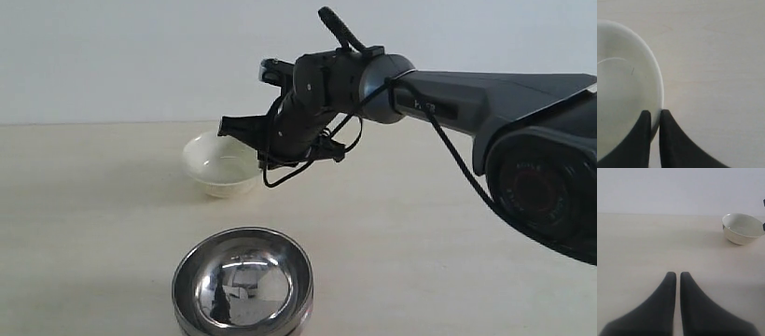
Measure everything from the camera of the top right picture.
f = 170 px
The white bowl seen at <604, 94> lies roughly 8cm from the fingertips.
